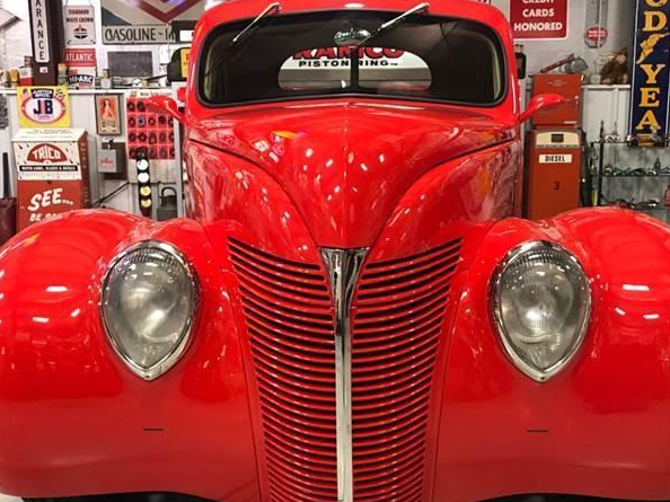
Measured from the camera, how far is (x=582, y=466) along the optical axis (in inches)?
64.4

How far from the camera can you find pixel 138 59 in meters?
8.50

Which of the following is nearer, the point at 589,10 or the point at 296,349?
the point at 296,349

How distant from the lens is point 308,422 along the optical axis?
1.58m

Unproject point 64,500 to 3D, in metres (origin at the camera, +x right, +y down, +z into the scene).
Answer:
(-0.73, 0.68, 1.95)

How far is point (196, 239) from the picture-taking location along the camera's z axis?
1763 mm

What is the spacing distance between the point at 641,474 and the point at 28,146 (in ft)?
24.5

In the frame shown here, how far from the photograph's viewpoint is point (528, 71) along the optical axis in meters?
8.28

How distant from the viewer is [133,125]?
8041mm

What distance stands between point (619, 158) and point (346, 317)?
24.0 feet

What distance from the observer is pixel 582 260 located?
1676 millimetres

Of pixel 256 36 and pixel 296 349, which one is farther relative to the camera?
pixel 256 36

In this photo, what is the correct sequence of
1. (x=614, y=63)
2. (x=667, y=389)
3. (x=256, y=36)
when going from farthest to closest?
(x=614, y=63)
(x=256, y=36)
(x=667, y=389)

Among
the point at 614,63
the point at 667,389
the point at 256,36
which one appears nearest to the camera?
the point at 667,389

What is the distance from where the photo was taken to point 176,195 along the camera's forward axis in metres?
8.03

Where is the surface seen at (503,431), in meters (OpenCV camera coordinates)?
(0.38, 0.41, 1.62)

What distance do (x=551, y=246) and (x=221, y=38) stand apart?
167 centimetres

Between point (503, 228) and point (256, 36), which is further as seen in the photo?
point (256, 36)

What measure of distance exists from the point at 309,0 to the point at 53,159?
19.2 feet

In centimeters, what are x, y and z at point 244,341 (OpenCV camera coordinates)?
(-21, 21, 164)

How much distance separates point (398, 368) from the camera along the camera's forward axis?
5.20 ft

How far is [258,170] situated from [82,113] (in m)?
7.15

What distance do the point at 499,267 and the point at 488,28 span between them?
1500mm
